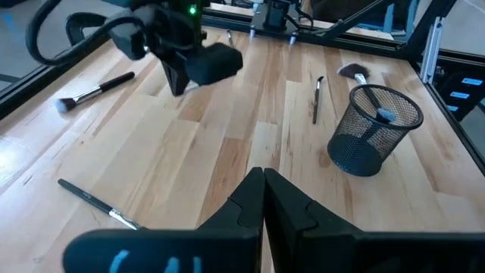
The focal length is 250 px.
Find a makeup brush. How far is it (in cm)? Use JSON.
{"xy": [66, 103], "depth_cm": 37.2}
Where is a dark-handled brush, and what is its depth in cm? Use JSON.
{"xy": [104, 208], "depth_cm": 27.2}
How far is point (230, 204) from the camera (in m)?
0.071
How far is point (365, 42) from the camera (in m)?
0.667
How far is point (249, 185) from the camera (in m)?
0.086
